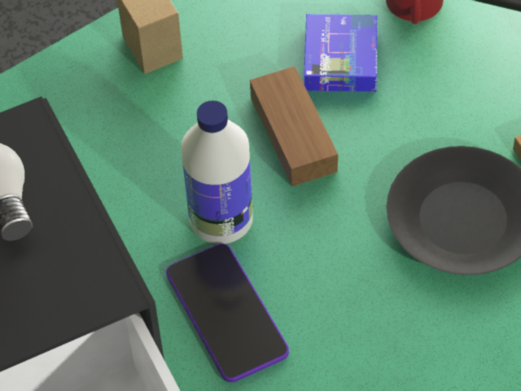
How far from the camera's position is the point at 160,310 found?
1.681 meters

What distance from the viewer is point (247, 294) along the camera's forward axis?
1.679 meters

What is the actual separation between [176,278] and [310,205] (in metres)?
0.168

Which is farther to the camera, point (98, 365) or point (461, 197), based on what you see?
point (461, 197)

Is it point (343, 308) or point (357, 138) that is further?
point (357, 138)

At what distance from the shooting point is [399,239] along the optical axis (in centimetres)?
169.7

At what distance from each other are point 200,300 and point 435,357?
0.799 ft

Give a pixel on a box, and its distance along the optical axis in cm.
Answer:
(340, 53), 183.0 cm

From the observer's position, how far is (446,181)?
1755 mm

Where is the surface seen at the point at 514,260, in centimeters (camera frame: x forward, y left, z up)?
(167.9, -25.9, -6.6)

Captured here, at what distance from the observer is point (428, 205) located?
1740 millimetres

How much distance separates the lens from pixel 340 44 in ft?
6.029

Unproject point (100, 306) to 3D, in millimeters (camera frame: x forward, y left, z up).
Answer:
(1228, 119, -83)

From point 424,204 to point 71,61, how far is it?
440mm

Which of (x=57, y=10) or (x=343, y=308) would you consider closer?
(x=343, y=308)

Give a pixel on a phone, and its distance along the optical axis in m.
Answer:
[227, 313], 1.667 m

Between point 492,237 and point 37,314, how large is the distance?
2.096 ft

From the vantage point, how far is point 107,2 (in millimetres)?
3051

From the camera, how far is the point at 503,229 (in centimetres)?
172.0
